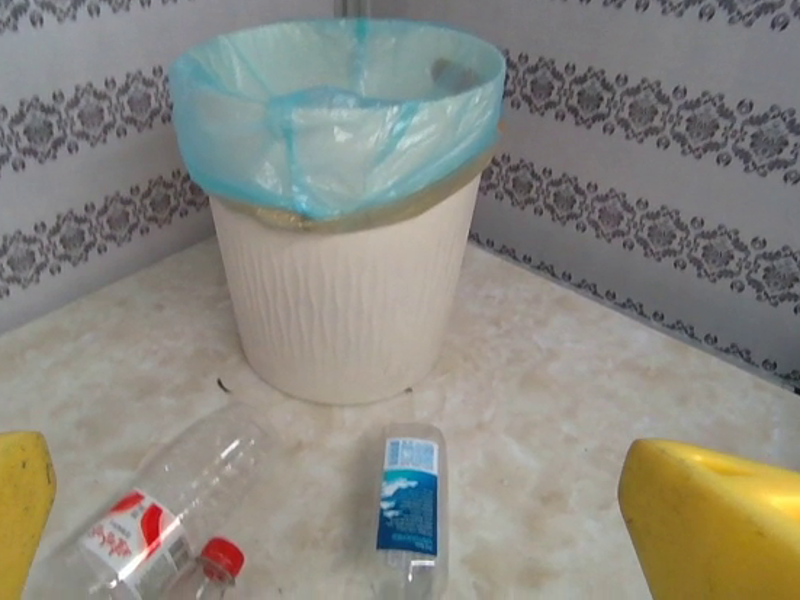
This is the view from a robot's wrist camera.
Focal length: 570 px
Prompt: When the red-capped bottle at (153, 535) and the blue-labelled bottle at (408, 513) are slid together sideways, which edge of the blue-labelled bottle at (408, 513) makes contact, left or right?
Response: Left

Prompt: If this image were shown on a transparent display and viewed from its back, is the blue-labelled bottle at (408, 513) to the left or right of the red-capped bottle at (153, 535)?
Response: Left

